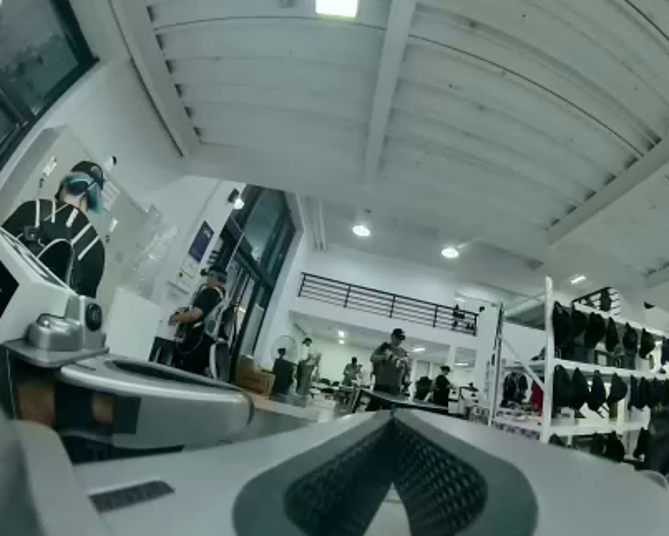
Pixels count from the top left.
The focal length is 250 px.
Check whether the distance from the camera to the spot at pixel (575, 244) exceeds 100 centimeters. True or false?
True
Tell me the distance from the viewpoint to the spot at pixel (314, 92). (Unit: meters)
The spot at pixel (314, 92) sits about 1.711 meters away.
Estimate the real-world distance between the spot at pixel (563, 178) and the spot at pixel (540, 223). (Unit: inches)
About 26.1 inches, straight-line.
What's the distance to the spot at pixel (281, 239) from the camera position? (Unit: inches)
About 265.6 inches from the camera.
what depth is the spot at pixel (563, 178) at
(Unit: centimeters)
Looks like 146.8 centimeters.
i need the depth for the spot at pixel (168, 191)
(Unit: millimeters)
Its depth is about 2491 millimeters.
